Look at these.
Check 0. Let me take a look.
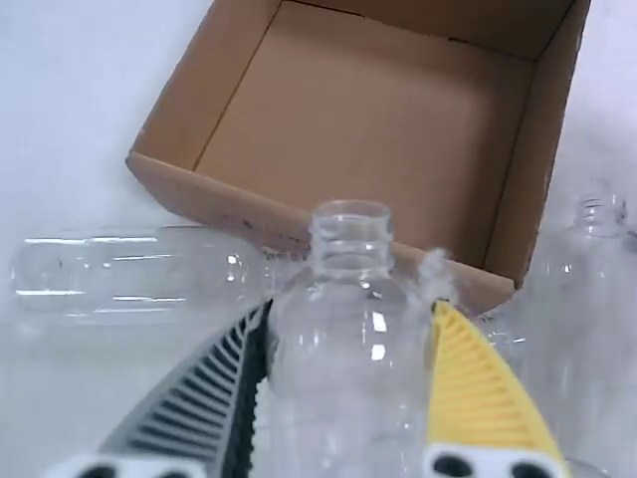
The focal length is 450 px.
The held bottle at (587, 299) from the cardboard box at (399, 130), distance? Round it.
roughly 12 centimetres
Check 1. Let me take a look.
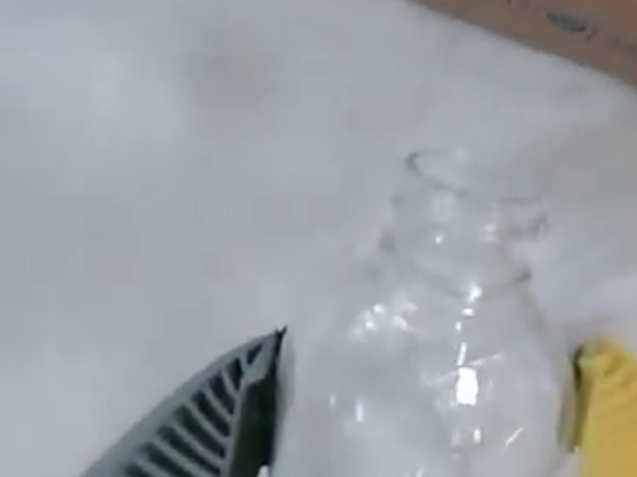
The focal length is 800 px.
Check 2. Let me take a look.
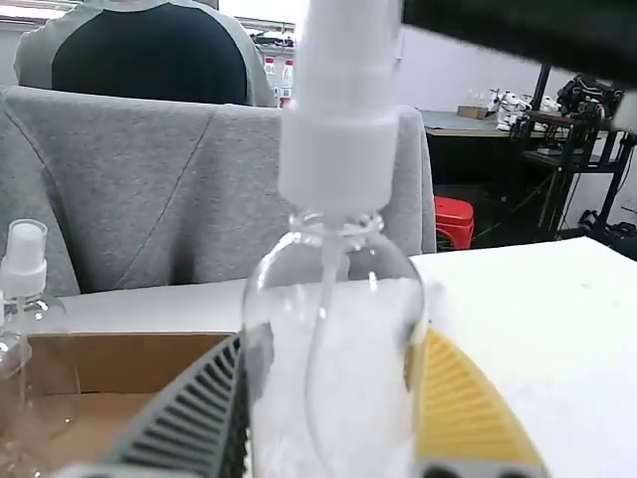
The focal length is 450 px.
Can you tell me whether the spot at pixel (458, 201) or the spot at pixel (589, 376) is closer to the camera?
the spot at pixel (589, 376)
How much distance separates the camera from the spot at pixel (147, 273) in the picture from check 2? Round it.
roughly 49 centimetres
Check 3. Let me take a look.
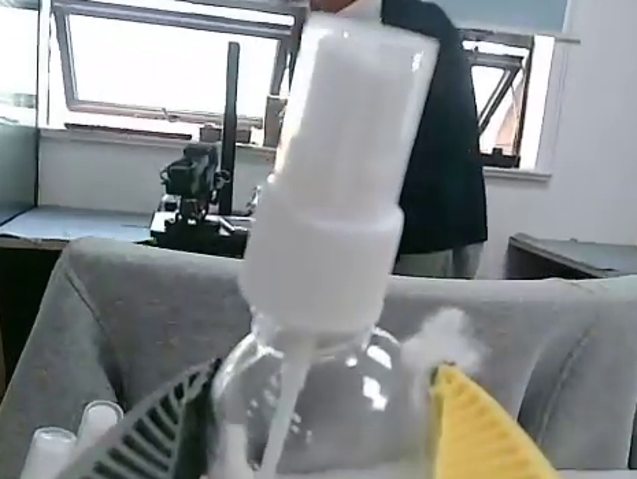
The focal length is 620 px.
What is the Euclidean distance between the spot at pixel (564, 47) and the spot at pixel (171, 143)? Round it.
roughly 141 centimetres
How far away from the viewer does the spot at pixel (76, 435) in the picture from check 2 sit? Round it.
roughly 29 centimetres
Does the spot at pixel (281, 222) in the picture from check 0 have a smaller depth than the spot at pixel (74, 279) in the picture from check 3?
yes
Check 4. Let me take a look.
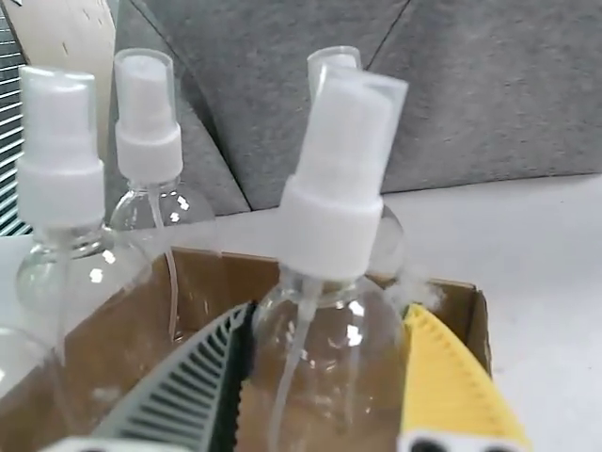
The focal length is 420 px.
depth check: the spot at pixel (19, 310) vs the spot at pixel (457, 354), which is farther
the spot at pixel (19, 310)
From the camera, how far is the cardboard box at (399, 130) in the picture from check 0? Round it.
roughly 23 centimetres
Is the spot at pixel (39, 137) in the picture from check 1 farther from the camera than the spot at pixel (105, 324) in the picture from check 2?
no
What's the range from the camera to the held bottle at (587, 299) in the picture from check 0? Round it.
roughly 19 centimetres
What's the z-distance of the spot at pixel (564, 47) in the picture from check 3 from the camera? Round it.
roughly 223 centimetres
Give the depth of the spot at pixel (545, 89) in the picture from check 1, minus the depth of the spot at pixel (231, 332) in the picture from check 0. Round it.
6 centimetres
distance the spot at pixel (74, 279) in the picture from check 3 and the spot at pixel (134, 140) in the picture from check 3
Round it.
roughly 163 centimetres
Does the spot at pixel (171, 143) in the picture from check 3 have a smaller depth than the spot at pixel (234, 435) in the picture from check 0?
no
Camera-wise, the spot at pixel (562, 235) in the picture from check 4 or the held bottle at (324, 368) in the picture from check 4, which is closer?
the held bottle at (324, 368) in the picture from check 4
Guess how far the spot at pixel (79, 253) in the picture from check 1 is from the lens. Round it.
roughly 19 centimetres
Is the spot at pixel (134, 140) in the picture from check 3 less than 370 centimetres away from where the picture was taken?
yes
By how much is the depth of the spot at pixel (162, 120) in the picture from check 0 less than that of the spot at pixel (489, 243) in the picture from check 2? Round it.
207 centimetres
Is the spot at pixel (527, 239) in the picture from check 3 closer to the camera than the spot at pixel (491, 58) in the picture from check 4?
no
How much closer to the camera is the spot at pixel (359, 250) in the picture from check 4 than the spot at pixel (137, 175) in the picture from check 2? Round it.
35 centimetres
